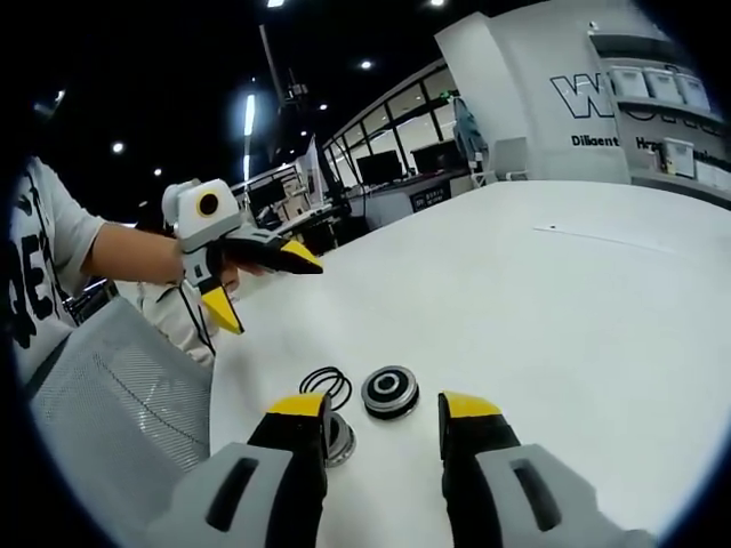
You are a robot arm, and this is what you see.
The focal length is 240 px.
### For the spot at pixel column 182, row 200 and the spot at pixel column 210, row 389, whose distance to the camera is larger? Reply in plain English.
the spot at pixel column 210, row 389

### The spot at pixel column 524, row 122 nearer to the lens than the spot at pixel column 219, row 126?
Yes.

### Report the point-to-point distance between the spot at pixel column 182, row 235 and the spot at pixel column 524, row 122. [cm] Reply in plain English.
It's about 264.0 cm.

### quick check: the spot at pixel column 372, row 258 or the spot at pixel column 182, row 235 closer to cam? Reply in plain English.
I'd say the spot at pixel column 182, row 235.

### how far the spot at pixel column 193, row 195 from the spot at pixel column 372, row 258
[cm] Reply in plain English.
They're about 36.7 cm apart.

